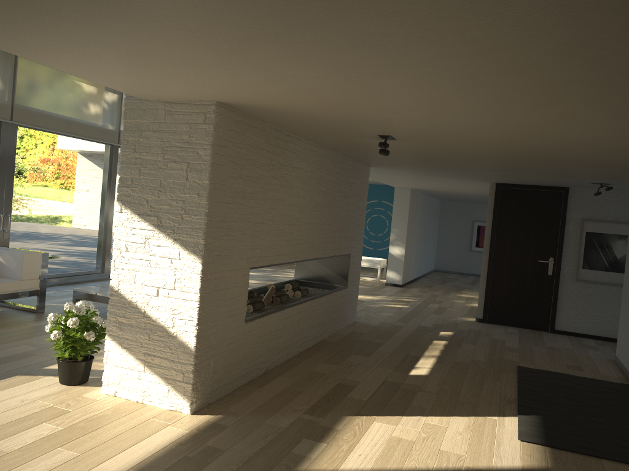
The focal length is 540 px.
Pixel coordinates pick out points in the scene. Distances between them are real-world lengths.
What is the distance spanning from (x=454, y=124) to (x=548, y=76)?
1.22 m

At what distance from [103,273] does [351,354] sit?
477 cm

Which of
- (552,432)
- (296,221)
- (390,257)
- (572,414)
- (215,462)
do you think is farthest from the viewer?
(390,257)

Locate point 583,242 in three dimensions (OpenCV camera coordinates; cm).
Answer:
(352, 18, 713)

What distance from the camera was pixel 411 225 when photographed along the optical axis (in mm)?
11046

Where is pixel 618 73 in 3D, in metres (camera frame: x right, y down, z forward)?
(1.14, -0.58, 2.05)

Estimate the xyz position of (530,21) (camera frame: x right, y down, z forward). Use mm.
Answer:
(643, -616, 1622)

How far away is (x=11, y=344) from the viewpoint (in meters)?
4.54

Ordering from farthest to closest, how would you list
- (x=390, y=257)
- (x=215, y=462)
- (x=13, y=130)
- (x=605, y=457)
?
(x=390, y=257) → (x=13, y=130) → (x=605, y=457) → (x=215, y=462)

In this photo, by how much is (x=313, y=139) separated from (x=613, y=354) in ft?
14.4

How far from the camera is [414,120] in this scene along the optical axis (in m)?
3.39

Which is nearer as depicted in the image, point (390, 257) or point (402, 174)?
point (402, 174)

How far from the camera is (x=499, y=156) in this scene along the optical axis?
4734mm

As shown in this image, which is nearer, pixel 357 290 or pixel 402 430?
pixel 402 430

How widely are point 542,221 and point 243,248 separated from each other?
4993mm

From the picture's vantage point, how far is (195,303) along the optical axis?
3.37 metres

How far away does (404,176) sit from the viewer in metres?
7.80

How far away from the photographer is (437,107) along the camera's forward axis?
295cm

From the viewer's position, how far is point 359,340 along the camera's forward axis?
229 inches

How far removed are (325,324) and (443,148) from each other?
2275 mm

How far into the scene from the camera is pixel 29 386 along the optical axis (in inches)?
143

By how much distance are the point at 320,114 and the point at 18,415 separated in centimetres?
255

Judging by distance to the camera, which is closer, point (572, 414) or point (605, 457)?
point (605, 457)
